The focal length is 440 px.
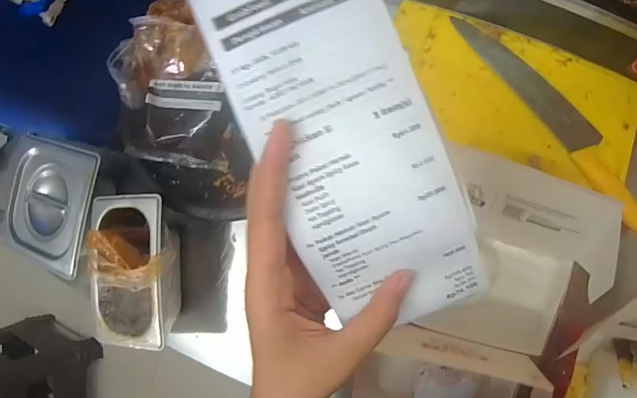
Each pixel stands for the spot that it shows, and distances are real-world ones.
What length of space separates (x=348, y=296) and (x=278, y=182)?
70 millimetres

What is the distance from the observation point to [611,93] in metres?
0.46

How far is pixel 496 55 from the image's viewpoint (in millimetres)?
497

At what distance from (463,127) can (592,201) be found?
20.3cm

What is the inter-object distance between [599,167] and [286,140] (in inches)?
16.99

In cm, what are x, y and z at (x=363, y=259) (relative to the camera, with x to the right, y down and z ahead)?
(2.1, 2.8, 20.3)

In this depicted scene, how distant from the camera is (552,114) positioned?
0.47m

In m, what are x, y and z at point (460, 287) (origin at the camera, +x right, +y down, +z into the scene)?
(0.072, 0.046, 0.212)

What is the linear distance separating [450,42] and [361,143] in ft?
1.31

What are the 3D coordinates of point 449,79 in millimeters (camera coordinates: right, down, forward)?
(160, -152, 514)

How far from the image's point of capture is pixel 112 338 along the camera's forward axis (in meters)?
0.48

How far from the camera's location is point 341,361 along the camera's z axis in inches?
7.82

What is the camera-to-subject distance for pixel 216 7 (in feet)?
0.57

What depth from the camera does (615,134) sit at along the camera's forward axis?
446 millimetres

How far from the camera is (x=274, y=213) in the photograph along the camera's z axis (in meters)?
0.19

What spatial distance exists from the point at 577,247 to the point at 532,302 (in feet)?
0.37

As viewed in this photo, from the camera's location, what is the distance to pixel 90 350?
1402 mm
